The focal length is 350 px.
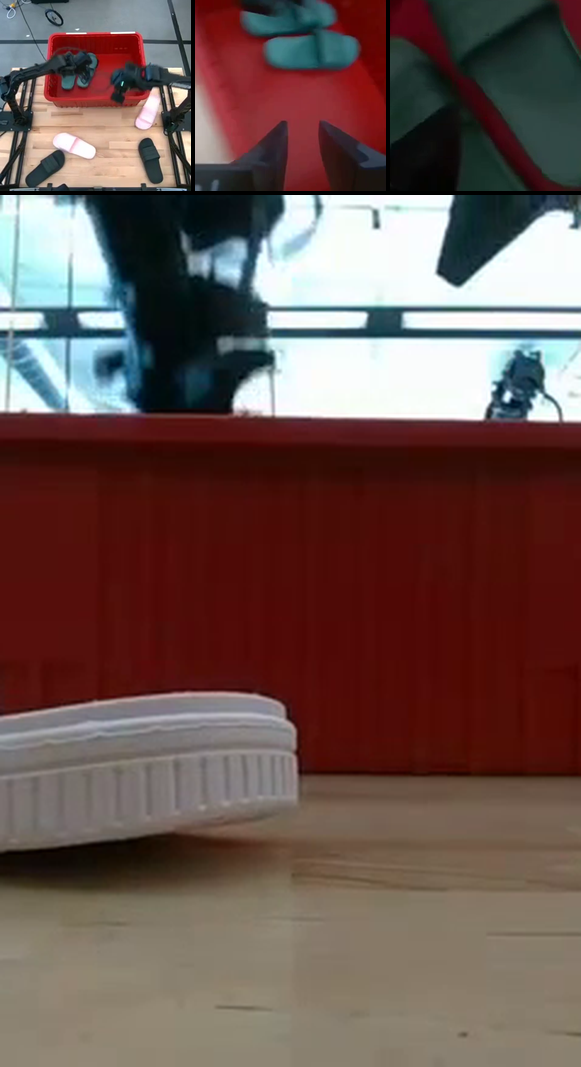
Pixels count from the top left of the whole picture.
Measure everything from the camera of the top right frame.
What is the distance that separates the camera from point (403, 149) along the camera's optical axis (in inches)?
2.97

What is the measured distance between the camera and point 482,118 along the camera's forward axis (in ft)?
1.011

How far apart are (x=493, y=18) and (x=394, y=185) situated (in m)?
0.235

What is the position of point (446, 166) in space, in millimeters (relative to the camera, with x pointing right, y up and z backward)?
(-9, -17, -86)

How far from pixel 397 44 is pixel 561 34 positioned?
148mm

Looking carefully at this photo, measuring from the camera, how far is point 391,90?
11.94 inches

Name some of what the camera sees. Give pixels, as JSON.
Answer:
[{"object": "green slides", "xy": [511, 58]}]

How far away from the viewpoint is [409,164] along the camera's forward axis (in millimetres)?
69

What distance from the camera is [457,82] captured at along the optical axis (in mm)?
319

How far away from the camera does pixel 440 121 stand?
9.1 centimetres

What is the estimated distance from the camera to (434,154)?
0.075 metres

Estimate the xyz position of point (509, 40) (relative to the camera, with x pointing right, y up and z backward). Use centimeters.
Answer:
(2.0, 4.5, -28.8)

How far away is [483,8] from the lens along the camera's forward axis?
28.6 cm
